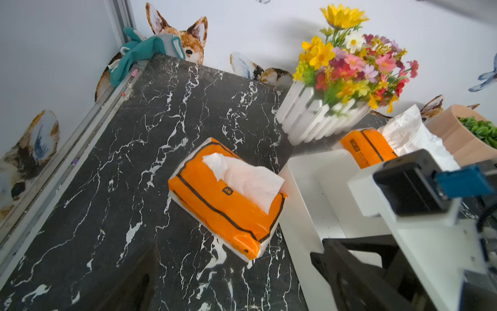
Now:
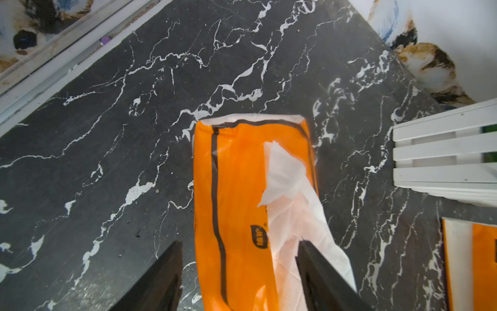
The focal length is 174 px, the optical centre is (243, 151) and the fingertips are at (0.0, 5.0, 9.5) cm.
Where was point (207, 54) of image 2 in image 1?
[144, 136]
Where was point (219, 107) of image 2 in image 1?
[164, 159]
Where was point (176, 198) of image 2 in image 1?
[159, 223]
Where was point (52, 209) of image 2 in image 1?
[78, 272]
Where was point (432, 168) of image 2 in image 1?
[298, 126]
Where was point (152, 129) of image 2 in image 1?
[127, 192]
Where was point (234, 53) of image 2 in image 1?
[161, 127]
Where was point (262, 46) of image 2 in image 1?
[176, 115]
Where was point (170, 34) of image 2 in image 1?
[117, 136]
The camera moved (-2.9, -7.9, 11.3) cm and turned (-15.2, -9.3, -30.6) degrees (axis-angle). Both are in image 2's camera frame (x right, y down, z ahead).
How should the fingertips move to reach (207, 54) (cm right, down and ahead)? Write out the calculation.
Same point in image 1: (144, 136)
Lens distortion: small
Without the rotation = (144, 136) rotated by (15.2, 9.3, 30.6) degrees = (204, 48)
Disparity in y = 48 - 54 = -6 px, too small to triangulate
Depth ≈ 20.3 cm
Right of the camera ≈ -4.2 cm
Down from the camera ≈ -10.7 cm
Offset = (right, down, depth) - fingertips = (-4.2, -10.7, 20.3) - (0.0, 5.0, 9.5) = (-4.2, -15.7, 10.8) cm
Is that point where the fingertips would close? no
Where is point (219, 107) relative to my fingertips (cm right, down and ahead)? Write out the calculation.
Same point in image 1: (164, 159)
Lens distortion: small, but non-square pixels can throw off triangulation
Depth ≈ 19.8 cm
Right of the camera ≈ -2.7 cm
Down from the camera ≈ -4.8 cm
Offset = (right, down, depth) - fingertips = (-2.7, -4.8, 19.8) - (0.0, 5.0, 9.5) = (-2.7, -9.8, 10.3) cm
Is that point where the fingertips would close? no
